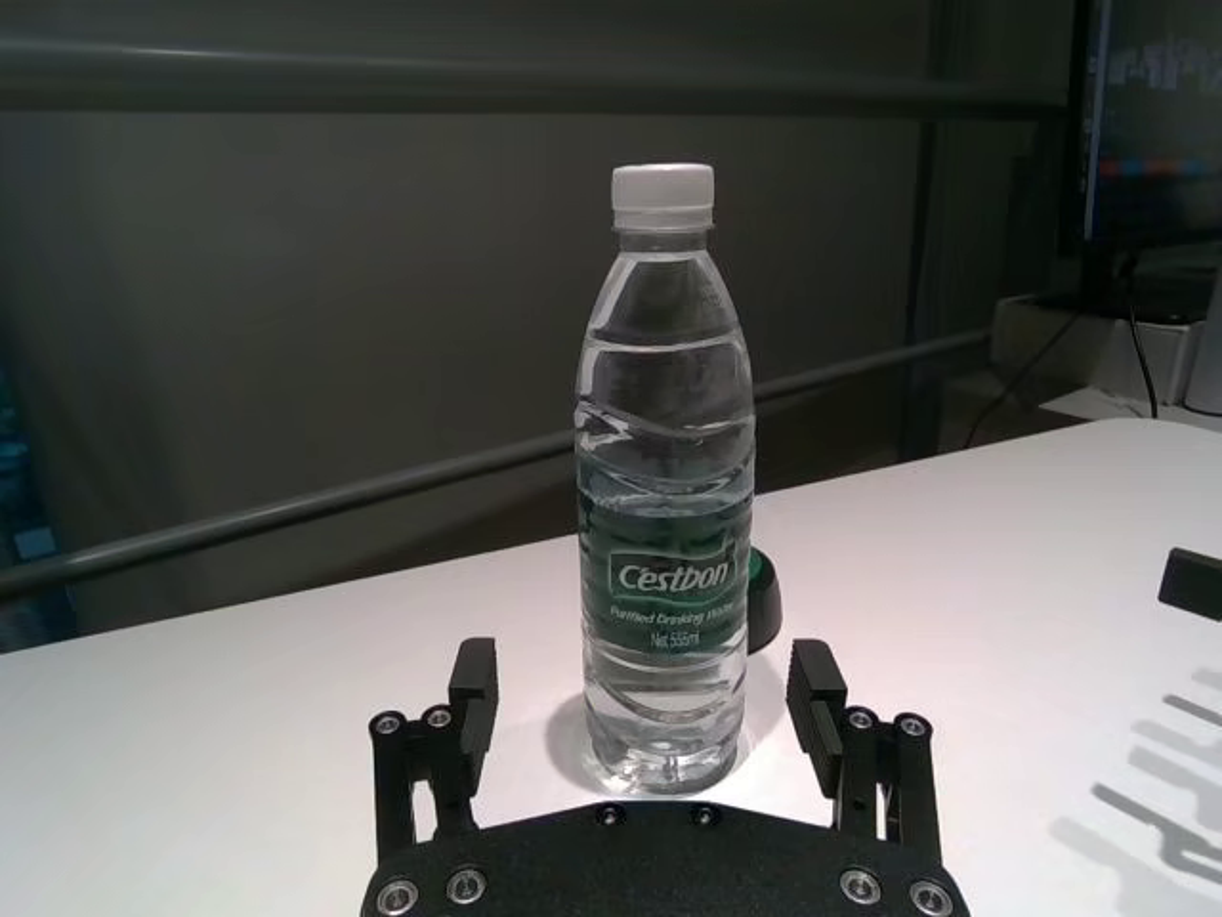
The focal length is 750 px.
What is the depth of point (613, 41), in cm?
90.0
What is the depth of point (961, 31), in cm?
122.7
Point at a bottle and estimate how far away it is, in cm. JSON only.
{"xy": [663, 419], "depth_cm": 24.2}
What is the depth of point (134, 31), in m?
0.64
